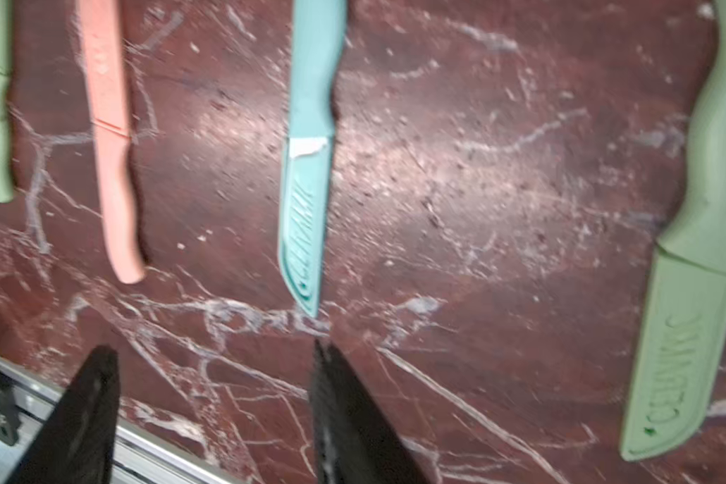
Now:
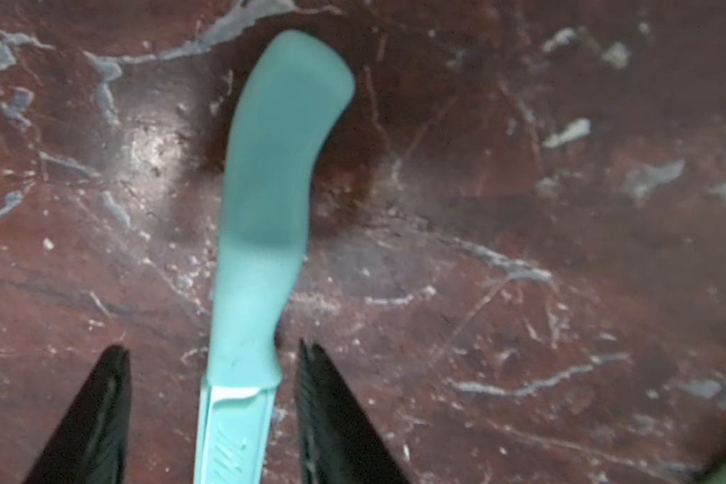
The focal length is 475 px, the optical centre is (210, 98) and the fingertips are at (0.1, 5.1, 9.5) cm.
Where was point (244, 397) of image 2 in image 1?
[312, 152]
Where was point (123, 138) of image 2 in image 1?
out of view
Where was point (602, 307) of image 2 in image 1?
[558, 69]
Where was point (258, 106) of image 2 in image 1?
out of view
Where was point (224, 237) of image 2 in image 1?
[295, 21]
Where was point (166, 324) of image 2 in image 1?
[263, 104]
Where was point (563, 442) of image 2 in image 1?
[549, 195]
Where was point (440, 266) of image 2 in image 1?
[439, 44]
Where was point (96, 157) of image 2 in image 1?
out of view
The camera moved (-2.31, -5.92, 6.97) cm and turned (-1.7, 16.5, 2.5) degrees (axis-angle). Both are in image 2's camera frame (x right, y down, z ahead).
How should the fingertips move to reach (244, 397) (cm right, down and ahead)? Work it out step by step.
In image 1: (312, 152)
Lens distortion: small
Corrected for the turn = (312, 152) rotated by (1.7, -16.5, -2.5) degrees = (175, 135)
Shift in y = 135 − 397 = -262 px
Pixels from centre = 135 − 98 = 37 px
Depth = (focal length × move down − pixels from centre × move ahead) / shift = (475 × (-5.92) − 37 × 6.97) / (-262) = (-2812 − 257.89) / (-262) = -3069.89 / (-262) = 11.7 cm
Right of the camera ≈ 0.8 cm
Down from the camera ≈ 6.9 cm
Offset = (right, down, depth) − fingertips = (0.8, 6.9, 11.7) − (0.1, 5.1, 9.5) = (0.7, 1.8, 2.2) cm
If I closed now, would that point be between the fingertips? no
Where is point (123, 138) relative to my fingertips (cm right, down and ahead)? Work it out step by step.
In image 1: out of view, so can't triangulate
Estimated depth ≈ 10.6 cm
Right of the camera = (x − centre x) × depth / focal length = (123 − 210) × 10.6 / 475 = -1.9 cm
Down from the camera = (y − centre y) × depth / focal length = (138 − 98) × 10.6 / 475 = 0.9 cm
Offset = (right, down, depth) − fingertips = (-1.9, 0.9, 10.6) − (0.1, 5.1, 9.5) = (-2.0, -4.2, 1.1) cm
If I closed now, would that point be between the fingertips? no
